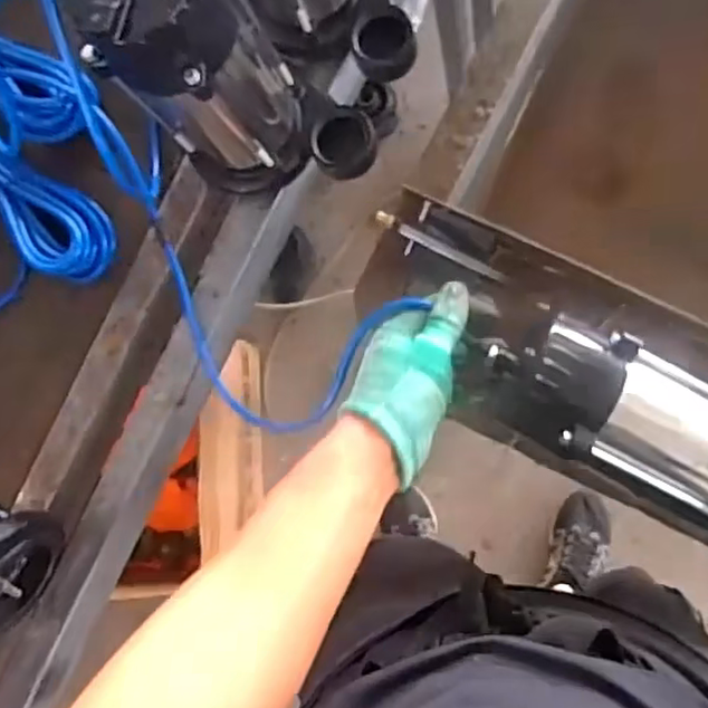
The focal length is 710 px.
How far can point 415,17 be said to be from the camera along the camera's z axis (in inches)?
55.95

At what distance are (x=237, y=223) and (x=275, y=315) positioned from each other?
796mm

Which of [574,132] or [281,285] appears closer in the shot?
[574,132]

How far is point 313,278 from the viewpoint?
58.39 inches

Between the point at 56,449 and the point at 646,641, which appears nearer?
the point at 646,641

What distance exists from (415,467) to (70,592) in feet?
1.25

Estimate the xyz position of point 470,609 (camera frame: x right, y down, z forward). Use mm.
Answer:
(81, 177, 476)

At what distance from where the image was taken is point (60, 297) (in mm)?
845

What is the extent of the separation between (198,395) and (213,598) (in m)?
0.32

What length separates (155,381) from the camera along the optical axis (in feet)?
2.20

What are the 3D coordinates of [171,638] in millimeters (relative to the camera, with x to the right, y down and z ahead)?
(-93, 146, 366)

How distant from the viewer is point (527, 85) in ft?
2.26

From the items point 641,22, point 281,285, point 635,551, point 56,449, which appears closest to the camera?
point 56,449

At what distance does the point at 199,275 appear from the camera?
694 millimetres

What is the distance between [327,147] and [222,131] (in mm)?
87

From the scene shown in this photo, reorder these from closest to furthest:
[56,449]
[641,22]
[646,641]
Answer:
[646,641]
[56,449]
[641,22]

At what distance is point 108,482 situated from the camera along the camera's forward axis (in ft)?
2.16

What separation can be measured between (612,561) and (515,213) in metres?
0.69

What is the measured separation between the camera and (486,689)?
1.198 feet

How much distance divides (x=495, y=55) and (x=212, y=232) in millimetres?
307

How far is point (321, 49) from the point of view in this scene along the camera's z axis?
2.122 ft

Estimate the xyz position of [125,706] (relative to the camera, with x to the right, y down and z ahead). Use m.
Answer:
(-0.111, 0.173, 0.349)

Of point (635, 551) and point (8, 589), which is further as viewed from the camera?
point (635, 551)
